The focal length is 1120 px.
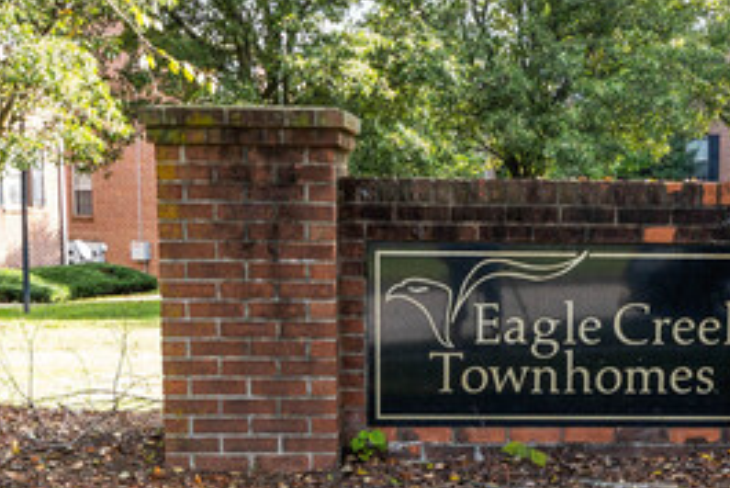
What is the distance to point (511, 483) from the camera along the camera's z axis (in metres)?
5.03

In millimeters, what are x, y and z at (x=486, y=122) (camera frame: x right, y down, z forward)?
(2320, -2299, 21316)

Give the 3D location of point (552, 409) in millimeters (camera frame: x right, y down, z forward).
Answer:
(909, 806, 5360)

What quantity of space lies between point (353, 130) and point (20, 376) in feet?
24.6

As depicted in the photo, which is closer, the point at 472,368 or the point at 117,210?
the point at 472,368

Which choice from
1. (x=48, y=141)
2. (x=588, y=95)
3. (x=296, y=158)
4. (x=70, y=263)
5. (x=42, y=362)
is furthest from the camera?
(x=70, y=263)

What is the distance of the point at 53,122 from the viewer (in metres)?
17.6

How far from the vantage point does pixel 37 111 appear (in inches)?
709

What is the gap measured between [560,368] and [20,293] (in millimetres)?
22564

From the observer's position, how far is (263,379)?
522 centimetres

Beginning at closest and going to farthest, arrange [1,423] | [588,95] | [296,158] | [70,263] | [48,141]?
[296,158] → [1,423] → [48,141] → [588,95] → [70,263]

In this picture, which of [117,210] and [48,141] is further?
[117,210]

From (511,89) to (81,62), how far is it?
790 centimetres

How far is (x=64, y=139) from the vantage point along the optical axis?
1735 cm

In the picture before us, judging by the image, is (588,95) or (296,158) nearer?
(296,158)

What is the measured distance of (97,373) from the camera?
11791 millimetres

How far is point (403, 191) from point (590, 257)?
0.94 m

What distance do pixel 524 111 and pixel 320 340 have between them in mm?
16520

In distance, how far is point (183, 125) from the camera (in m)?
5.21

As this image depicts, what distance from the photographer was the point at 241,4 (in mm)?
21389

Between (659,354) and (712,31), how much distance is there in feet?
64.2

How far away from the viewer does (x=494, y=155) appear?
73.4 ft

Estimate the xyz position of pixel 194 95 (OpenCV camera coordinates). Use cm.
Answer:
(-299, -267, 2135)
